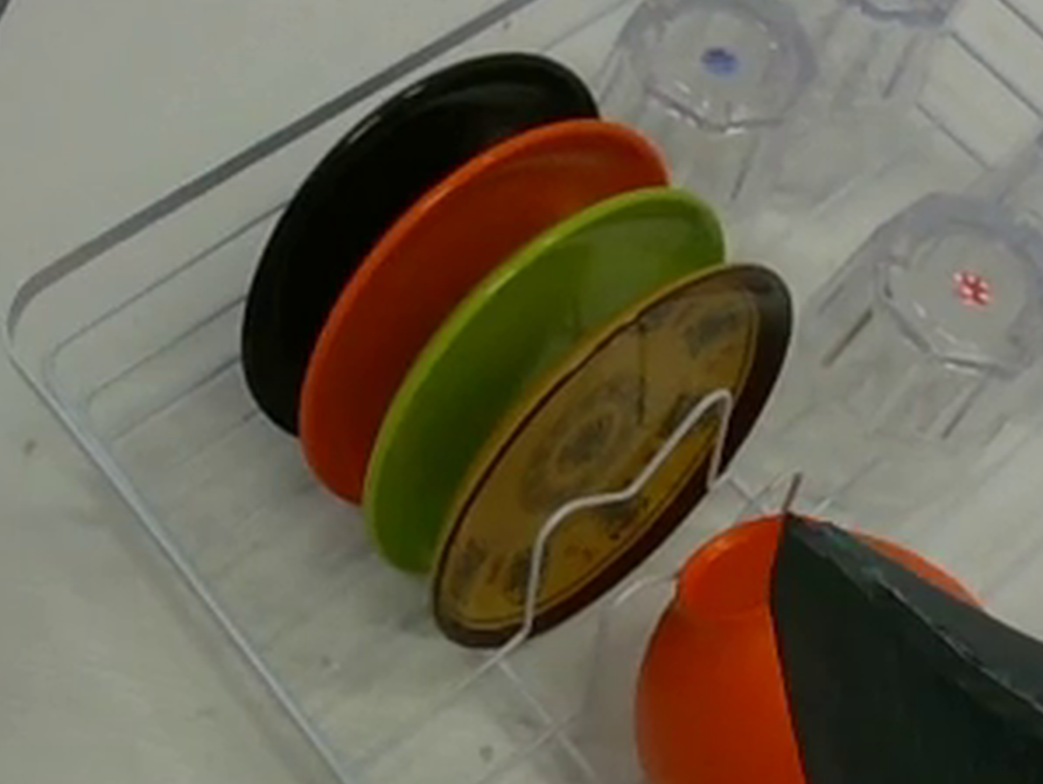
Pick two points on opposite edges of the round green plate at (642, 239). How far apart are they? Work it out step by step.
Actual size ≈ 13.4 cm
Opposite edges: (366, 519), (677, 192)
Size in pixels = √((677 - 366)² + (519 - 192)²) = 451 px
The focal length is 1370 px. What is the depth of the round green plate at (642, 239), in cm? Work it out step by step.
Distance from the camera = focal length × actual size / size in pixels = 1370 × 13.4 / 451 = 40.7 cm
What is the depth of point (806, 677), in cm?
13.6
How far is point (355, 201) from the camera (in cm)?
39.6
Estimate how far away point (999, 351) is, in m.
0.420
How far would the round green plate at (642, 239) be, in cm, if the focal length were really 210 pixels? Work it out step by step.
Distance from the camera = focal length × actual size / size in pixels = 210 × 13.4 / 451 = 6.2 cm
